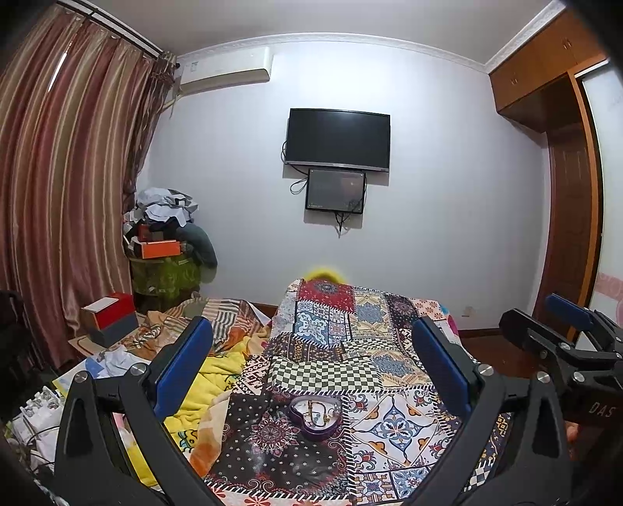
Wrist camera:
Camera distance of the surface at column 363, row 317? Round it. Write numbers in words.

Thirty-six inches

How do the surface at column 156, row 85 and the surface at column 382, row 429 compare, which is closer to the camera?

The surface at column 382, row 429

What is the direct line distance between the surface at column 281, row 105 and the surface at column 156, row 85? Round it. Write numbers in words.

Fifty inches

20 inches: is the surface at column 141, row 317 farther than that from the camera?

Yes

Let me know whether the surface at column 281, row 105 is farther from the camera than 150 inches.

No

Which is at less depth: the surface at column 171, row 124 or the surface at column 444, row 387?

The surface at column 444, row 387

